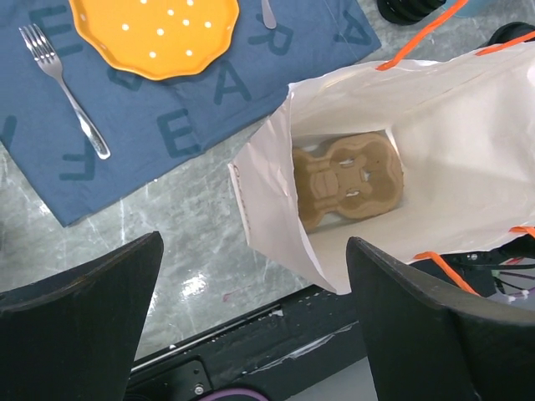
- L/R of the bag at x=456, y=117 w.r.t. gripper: right
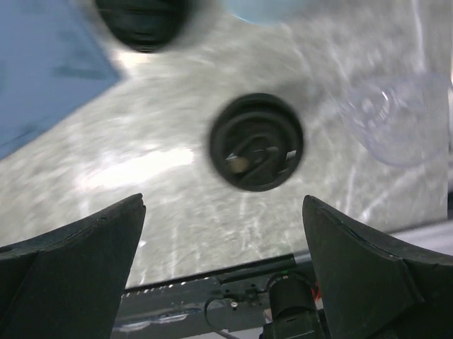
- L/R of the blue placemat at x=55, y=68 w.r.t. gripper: left
